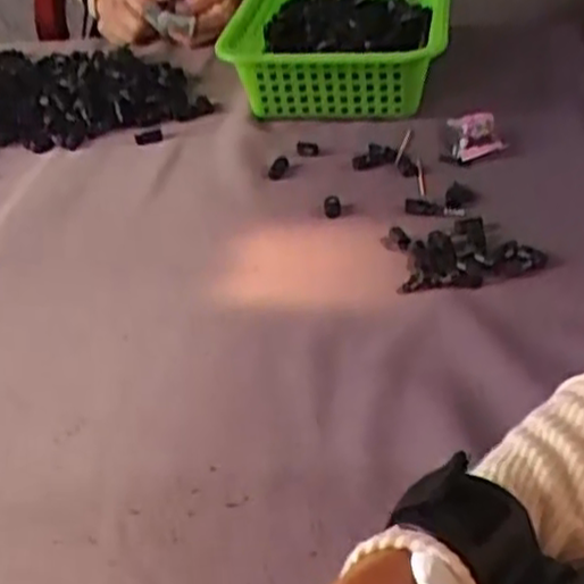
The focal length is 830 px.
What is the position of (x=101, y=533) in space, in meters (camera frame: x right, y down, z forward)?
(-0.106, 0.135, 0.465)

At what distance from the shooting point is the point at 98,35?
3.493ft

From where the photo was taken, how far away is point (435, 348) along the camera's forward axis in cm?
55.2

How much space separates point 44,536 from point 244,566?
0.12m

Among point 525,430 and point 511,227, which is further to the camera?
point 511,227

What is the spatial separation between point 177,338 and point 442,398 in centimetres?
19.1

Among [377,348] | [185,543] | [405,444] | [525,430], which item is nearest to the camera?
[525,430]

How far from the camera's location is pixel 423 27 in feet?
2.91

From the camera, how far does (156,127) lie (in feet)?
2.82

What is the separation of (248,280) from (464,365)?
193mm

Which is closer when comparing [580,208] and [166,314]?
[166,314]

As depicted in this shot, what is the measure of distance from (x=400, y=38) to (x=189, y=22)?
260 millimetres

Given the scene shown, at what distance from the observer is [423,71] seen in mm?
799

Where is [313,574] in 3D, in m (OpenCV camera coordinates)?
(0.011, 0.150, 0.435)

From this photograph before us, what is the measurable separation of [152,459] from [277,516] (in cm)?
9.0

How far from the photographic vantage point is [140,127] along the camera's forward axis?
863 millimetres

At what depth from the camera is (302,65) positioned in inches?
31.32

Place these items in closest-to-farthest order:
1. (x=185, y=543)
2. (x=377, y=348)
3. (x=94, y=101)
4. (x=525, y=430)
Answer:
(x=525, y=430) → (x=185, y=543) → (x=377, y=348) → (x=94, y=101)

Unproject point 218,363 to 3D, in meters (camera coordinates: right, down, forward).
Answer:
(-0.050, 0.049, 0.569)

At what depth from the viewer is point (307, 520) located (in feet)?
1.51

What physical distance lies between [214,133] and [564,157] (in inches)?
13.77

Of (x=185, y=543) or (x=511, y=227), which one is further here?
(x=511, y=227)

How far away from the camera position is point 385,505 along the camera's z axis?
0.47 meters
